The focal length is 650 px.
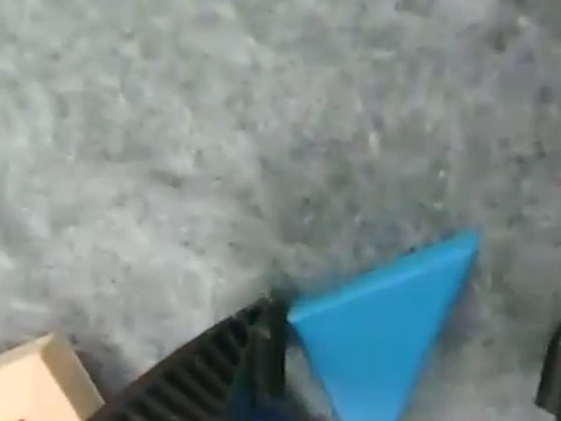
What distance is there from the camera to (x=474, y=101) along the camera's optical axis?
10.6cm

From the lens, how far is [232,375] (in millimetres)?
105

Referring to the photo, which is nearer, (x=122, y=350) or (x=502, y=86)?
(x=502, y=86)

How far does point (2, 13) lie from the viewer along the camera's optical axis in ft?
0.36

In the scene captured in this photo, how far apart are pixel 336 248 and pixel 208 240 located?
2.3 cm

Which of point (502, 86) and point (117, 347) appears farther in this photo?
point (117, 347)

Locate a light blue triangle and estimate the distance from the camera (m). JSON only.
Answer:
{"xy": [382, 314], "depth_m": 0.113}

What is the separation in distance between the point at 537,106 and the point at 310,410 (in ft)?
0.23

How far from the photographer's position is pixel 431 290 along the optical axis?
0.11 meters

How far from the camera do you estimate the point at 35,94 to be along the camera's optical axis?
114mm

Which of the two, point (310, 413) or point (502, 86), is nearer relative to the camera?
point (502, 86)

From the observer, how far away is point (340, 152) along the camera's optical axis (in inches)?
4.36

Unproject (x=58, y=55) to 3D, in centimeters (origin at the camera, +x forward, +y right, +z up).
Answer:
(11.2, -3.7, 2.6)

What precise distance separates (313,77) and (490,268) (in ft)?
0.15

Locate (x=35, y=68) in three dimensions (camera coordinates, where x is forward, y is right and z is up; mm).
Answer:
(113, -41, 24)

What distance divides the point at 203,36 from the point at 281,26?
0.043ft

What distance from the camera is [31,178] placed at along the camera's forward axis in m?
0.12

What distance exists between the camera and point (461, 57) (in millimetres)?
104
